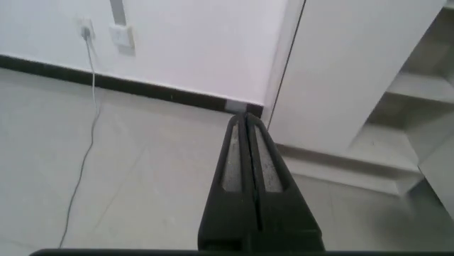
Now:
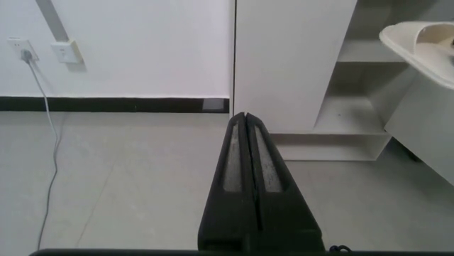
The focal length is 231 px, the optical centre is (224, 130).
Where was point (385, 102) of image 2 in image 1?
[425, 140]
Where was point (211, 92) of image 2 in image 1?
[248, 96]
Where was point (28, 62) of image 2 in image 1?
[86, 39]
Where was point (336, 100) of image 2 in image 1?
[372, 129]
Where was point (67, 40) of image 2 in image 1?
[124, 24]
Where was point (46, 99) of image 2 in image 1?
[94, 74]
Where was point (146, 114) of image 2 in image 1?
[181, 106]
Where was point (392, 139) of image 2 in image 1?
[424, 178]
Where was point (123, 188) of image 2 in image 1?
[150, 172]
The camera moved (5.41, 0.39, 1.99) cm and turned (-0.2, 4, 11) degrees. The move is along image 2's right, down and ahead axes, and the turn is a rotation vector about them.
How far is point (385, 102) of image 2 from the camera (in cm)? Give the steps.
Match in image 1: (425, 140)
Lens distortion: too large to triangulate
Depth by eye ≈ 70.6 cm
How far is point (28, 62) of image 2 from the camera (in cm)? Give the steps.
Match in image 1: (86, 39)
Lens distortion: small
Without the rotation = (86, 39) rotated by (0.2, -4, -11) degrees = (47, 65)
Parallax in x = 47 - 28 = 19 px
Pixels from centre = 47 - 224 = -177 px
Depth = (focal length · move right - pixels from centre · move ahead) / parallax = (231 · 5.41 - (-177) · 1.99) / 19 = (1249.71 - (-352.23)) / 19 = 1601.94 / 19 = 84.3 cm
